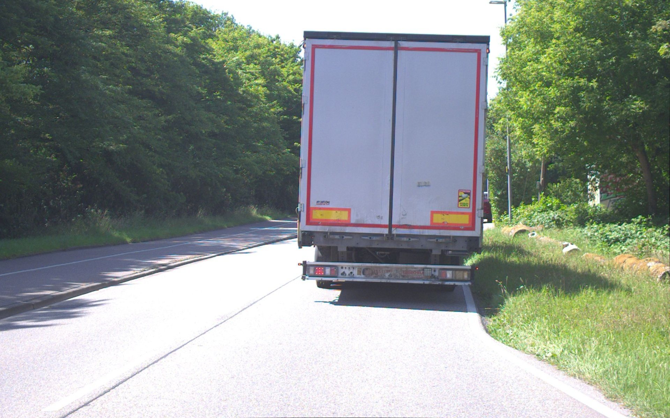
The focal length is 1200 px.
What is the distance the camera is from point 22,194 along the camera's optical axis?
135ft

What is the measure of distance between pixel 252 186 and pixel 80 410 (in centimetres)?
7026

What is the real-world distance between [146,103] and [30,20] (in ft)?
38.9

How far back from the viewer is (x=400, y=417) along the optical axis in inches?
321

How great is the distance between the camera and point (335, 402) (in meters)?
8.77

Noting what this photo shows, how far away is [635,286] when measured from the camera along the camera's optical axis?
1697 cm

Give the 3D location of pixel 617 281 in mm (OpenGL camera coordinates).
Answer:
(4196, -1122, -17640)

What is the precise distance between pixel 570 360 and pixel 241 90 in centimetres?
5620

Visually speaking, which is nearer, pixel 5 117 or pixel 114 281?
pixel 114 281

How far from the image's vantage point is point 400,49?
1603 centimetres

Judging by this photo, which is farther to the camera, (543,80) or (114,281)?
(543,80)

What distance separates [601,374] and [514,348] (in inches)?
115

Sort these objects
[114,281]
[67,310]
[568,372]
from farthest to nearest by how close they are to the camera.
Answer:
1. [114,281]
2. [67,310]
3. [568,372]

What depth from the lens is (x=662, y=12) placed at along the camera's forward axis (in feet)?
112

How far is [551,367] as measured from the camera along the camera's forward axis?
10728mm

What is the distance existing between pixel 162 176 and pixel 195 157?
18.5ft

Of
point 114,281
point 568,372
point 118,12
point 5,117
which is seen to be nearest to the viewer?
point 568,372

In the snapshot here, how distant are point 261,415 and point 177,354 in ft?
10.6

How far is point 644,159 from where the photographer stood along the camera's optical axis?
1539 inches

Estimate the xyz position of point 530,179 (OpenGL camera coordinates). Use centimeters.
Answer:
(838, 104, -5061)

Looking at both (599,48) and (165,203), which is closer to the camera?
(599,48)

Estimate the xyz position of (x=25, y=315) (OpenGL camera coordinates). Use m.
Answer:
(-4.34, -1.56, -16.91)

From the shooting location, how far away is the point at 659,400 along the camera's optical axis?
826 centimetres
